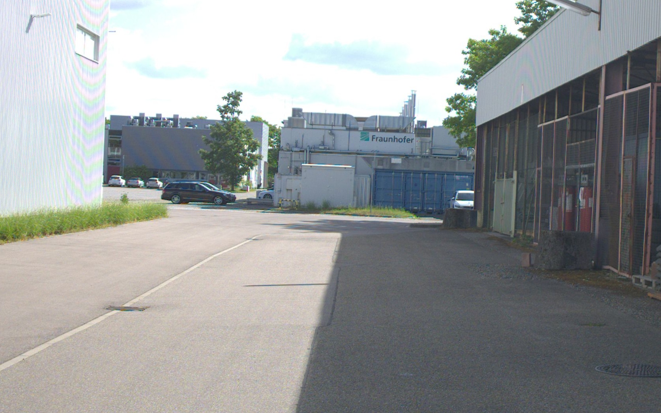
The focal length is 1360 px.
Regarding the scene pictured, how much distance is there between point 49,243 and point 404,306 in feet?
43.5

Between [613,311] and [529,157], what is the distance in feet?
82.7

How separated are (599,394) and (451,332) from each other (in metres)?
4.17

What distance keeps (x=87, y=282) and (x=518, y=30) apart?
45.7 m

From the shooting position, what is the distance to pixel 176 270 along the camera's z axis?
24.1 meters

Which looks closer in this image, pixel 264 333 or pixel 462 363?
pixel 462 363

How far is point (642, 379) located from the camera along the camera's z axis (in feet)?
36.0

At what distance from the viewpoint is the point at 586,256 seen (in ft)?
82.5

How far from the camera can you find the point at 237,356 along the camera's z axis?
12.0 meters

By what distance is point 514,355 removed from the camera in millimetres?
12271

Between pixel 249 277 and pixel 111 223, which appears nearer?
pixel 249 277

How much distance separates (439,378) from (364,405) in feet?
4.88

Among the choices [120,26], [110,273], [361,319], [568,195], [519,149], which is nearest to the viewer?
[361,319]

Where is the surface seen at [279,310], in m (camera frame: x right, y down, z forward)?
(-0.62, 1.26, 16.56)

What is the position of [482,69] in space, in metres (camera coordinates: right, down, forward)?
(6.60, -5.93, 59.18)

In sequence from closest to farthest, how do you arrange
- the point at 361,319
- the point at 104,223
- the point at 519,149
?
1. the point at 361,319
2. the point at 104,223
3. the point at 519,149

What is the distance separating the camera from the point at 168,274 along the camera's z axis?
22910 millimetres

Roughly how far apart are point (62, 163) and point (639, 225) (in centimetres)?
2339

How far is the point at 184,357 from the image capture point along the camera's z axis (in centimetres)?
1187

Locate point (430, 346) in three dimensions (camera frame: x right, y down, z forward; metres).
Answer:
(0.95, 1.32, 12.87)

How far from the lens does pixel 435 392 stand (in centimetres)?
999

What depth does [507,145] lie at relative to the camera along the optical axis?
52.0 metres

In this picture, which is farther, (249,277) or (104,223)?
(104,223)
